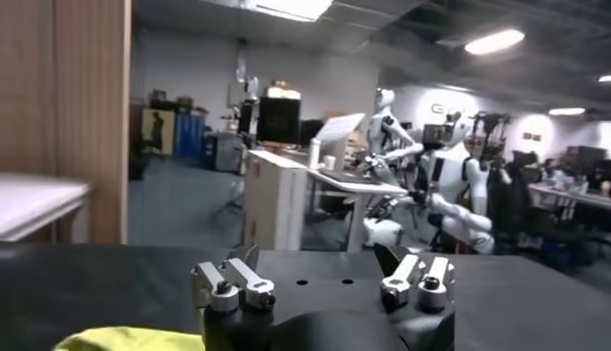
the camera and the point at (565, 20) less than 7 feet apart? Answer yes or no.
no
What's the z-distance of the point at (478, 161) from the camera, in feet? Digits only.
6.3
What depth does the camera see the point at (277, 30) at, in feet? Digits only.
22.8
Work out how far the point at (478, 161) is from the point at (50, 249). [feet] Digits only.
6.7
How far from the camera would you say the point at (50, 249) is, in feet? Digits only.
1.7
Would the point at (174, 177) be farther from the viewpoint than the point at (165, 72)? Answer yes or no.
no
